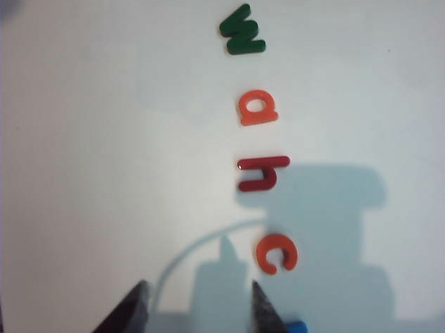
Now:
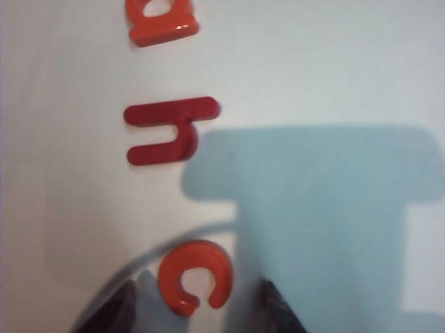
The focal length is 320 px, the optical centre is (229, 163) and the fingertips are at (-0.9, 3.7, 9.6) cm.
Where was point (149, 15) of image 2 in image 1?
[251, 111]
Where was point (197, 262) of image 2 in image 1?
[278, 245]
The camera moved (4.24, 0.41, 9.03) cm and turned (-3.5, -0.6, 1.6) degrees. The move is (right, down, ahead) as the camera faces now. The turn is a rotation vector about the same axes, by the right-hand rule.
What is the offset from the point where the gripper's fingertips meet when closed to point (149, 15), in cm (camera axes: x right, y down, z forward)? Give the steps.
In image 1: (251, 111)
Lens distortion: small
Without the rotation = (251, 111) rotated by (3.5, 0.6, -1.6) degrees = (253, 90)
Disparity in x = 253 − 149 = 104 px
Pixels from centre = 253 − 229 = 24 px
Depth = (focal length × move right − pixels from centre × move ahead) ÷ disparity = (320 × 4.24 − 24 × 9.03) ÷ 104 = (1356.8 − 216.72) ÷ 104 = 1140.08 ÷ 104 = 11.0 cm
Right of the camera = (x − centre x) × depth ÷ focal length = (149 − 229) × 11.0 ÷ 320 = -2.8 cm
Down from the camera = (y − centre y) × depth ÷ focal length = (15 − 163) × 11.0 ÷ 320 = -5.1 cm
Offset = (right, down, depth) − fingertips = (-2.8, -5.1, 11.0) − (-0.9, 3.7, 9.6) = (-1.9, -8.8, 1.4) cm
Between the fingers? no
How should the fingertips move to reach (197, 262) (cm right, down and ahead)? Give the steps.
In image 1: (278, 245)
Lens distortion: small
Without the rotation = (278, 245) rotated by (3.5, 0.6, -1.6) degrees = (283, 223)
Disparity in x = 283 − 197 = 86 px
Pixels from centre = 283 − 229 = 54 px
Depth = (focal length × move right − pixels from centre × move ahead) ÷ disparity = (320 × 4.24 − 54 × 9.03) ÷ 86 = (1356.8 − 487.62) ÷ 86 = 869.18 ÷ 86 = 10.1 cm
Right of the camera = (x − centre x) × depth ÷ focal length = (197 − 229) × 10.1 ÷ 320 = -1.0 cm
Down from the camera = (y − centre y) × depth ÷ focal length = (262 − 163) × 10.1 ÷ 320 = 3.1 cm
Offset = (right, down, depth) − fingertips = (-1.0, 3.1, 10.1) − (-0.9, 3.7, 9.6) = (-0.1, -0.6, 0.5) cm
Between the fingers? maybe
